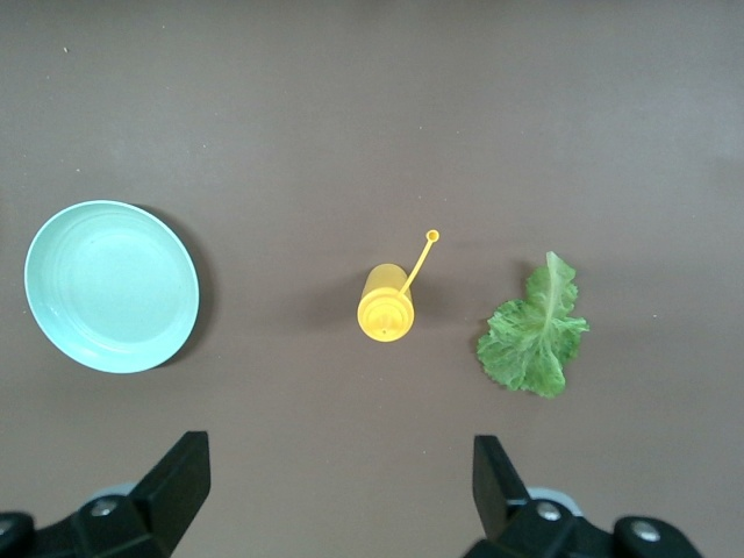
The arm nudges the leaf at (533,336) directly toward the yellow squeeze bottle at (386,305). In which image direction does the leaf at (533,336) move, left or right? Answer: left
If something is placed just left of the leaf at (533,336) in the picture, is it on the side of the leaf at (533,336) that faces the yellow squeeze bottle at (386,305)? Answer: yes
